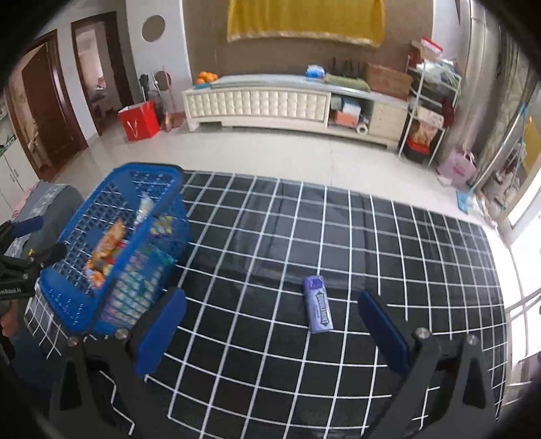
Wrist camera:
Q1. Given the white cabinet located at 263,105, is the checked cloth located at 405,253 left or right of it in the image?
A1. right

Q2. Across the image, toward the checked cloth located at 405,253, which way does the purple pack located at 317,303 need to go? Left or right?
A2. right

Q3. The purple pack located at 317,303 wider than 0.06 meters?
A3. no

